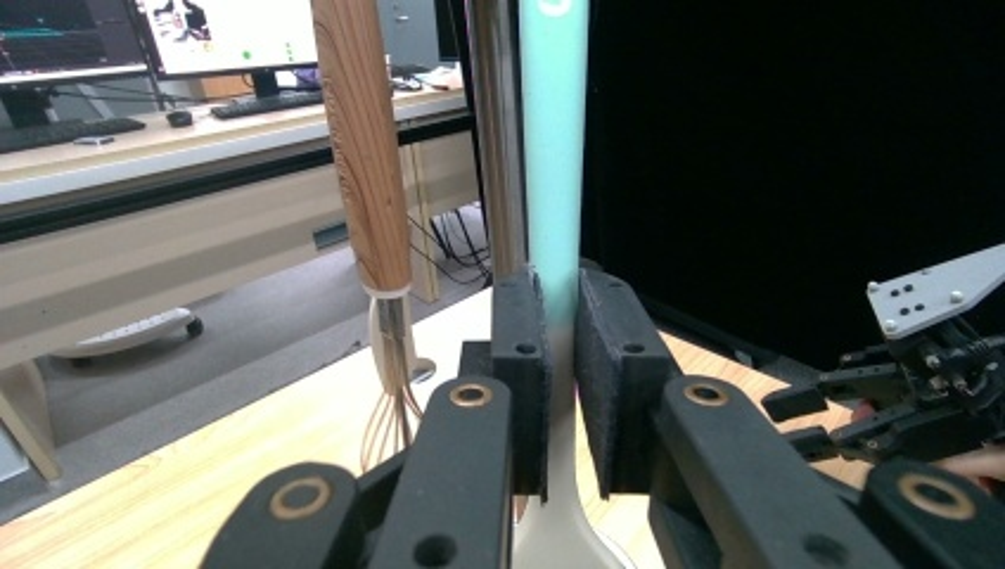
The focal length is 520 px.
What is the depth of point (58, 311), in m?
1.188
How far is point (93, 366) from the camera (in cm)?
169.1
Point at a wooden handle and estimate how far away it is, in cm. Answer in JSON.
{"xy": [356, 36], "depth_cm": 13.9}
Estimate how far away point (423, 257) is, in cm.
181.3
